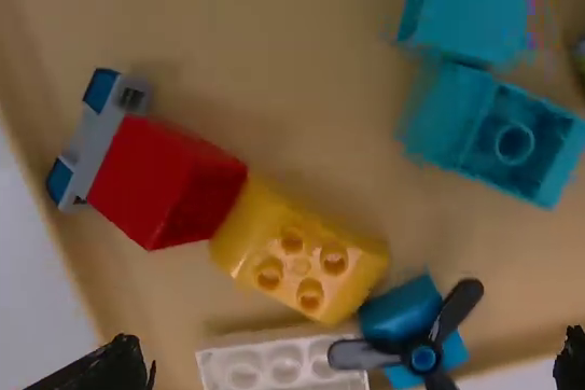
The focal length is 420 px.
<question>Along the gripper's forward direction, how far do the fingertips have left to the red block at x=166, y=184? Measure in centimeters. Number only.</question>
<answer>4.7</answer>
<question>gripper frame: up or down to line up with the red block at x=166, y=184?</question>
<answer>up</answer>
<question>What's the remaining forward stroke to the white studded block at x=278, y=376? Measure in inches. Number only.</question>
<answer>2.1</answer>
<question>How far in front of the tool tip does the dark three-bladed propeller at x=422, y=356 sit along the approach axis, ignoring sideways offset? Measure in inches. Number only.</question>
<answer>1.7</answer>
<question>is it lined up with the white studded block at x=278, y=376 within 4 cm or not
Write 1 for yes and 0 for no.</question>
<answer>0</answer>
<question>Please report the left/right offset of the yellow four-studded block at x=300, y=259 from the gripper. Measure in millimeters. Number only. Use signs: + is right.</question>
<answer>-17</answer>
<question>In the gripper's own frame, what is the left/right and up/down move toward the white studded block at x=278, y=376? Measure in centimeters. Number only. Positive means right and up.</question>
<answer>-2.8, -6.3</answer>
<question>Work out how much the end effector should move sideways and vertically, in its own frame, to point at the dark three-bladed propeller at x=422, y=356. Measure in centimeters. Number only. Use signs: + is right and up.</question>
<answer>2.7, -4.2</answer>
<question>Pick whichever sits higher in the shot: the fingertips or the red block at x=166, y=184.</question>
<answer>the red block at x=166, y=184</answer>
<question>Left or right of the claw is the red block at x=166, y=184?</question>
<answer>left</answer>
